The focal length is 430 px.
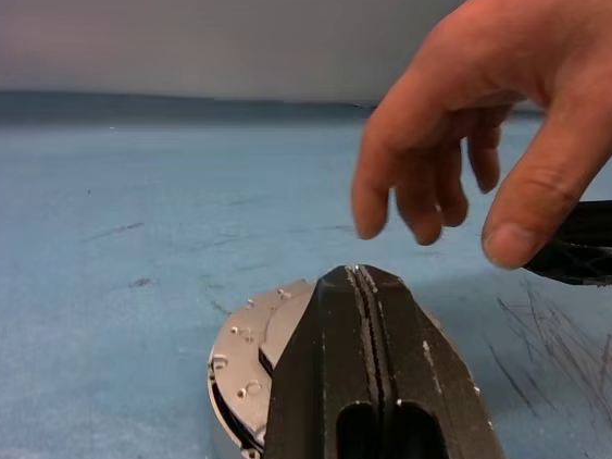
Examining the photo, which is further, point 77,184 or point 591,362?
point 77,184

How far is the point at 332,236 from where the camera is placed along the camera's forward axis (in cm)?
32.8

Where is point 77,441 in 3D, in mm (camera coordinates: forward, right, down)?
(175, -94, 88)

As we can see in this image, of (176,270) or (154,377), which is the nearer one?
(154,377)

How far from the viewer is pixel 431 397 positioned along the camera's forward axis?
6.0cm

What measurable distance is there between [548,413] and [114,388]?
0.211 m

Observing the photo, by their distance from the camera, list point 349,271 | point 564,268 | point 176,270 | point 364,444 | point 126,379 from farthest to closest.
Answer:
point 176,270, point 126,379, point 564,268, point 349,271, point 364,444

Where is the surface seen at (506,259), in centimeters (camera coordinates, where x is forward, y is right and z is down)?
(13.2, 6.3, 1.0)

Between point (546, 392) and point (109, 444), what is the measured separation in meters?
0.212

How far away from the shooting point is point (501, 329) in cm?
25.5

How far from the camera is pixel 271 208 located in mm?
355

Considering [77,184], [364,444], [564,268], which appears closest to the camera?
[364,444]

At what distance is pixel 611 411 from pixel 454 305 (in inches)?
3.82

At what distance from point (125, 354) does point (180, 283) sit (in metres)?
0.059

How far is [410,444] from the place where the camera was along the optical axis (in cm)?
6.1

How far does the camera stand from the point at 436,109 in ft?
0.480

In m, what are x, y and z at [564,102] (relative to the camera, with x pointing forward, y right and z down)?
(0.118, 0.073, -0.036)

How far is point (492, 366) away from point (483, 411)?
0.193 metres

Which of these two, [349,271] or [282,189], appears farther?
[282,189]

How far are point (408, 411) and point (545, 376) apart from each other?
0.210 meters

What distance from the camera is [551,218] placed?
12.5 centimetres

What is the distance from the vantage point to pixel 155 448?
0.574 ft

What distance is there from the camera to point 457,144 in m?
0.189
